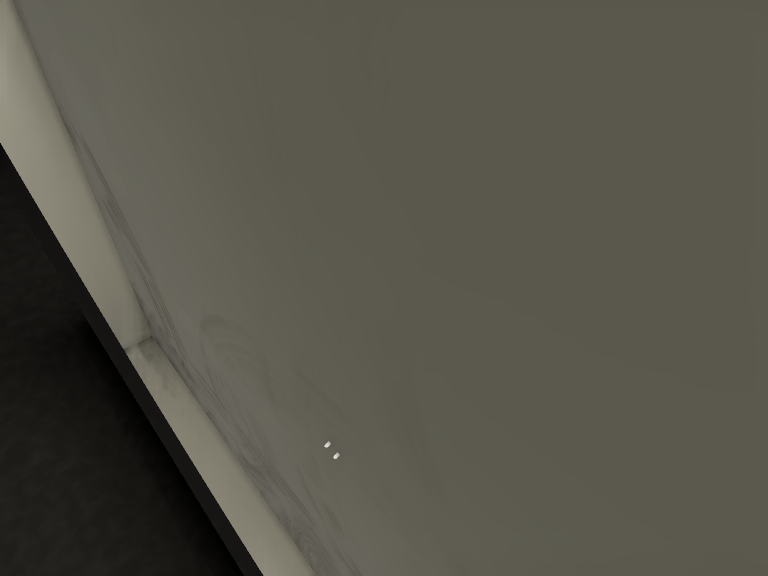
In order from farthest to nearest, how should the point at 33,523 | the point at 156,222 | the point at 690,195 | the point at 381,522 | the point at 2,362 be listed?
1. the point at 2,362
2. the point at 33,523
3. the point at 156,222
4. the point at 381,522
5. the point at 690,195

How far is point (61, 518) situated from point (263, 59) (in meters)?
1.539

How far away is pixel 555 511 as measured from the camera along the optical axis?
253 mm

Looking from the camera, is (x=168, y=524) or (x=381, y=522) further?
(x=168, y=524)

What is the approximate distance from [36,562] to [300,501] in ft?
2.920

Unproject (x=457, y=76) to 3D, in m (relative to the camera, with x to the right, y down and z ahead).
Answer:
(0.032, -0.093, 0.171)

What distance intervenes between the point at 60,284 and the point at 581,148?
2.105 m

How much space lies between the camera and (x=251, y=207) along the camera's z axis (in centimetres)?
38.0

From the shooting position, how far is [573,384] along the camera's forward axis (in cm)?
19.9

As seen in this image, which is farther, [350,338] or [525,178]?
[350,338]

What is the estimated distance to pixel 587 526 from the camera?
23.8cm

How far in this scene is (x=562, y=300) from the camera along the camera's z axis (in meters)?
0.182

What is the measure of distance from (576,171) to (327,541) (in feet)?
3.080

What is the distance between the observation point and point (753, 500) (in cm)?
16.0

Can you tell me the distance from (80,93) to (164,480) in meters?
1.182

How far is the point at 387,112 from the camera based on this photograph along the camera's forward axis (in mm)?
208

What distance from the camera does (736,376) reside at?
0.475ft

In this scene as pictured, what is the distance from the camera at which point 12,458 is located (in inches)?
49.08

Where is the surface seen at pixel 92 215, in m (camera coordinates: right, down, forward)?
(-0.824, -0.205, 1.100)

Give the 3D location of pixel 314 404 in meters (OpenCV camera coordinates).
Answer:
(-0.090, 0.151, 0.506)

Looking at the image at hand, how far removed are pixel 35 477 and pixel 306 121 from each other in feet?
5.229

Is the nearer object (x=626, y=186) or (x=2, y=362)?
(x=626, y=186)

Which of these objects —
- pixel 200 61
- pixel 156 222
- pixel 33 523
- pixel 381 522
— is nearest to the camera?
pixel 200 61
